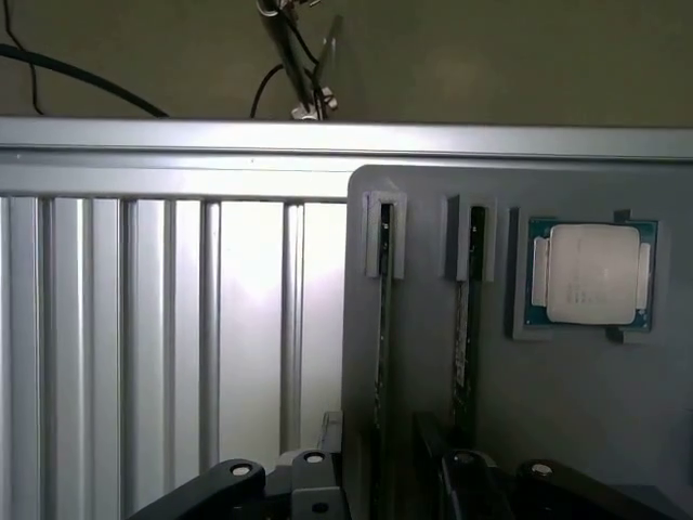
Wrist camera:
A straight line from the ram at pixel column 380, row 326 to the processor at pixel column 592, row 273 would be 92 mm long.
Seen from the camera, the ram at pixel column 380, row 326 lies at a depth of 187 mm.
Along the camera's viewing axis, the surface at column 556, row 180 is 190 mm out.
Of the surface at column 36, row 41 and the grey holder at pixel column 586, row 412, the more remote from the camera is the surface at column 36, row 41.
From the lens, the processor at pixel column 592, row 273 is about 177 mm away.
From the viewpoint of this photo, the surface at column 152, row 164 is 203 mm away.
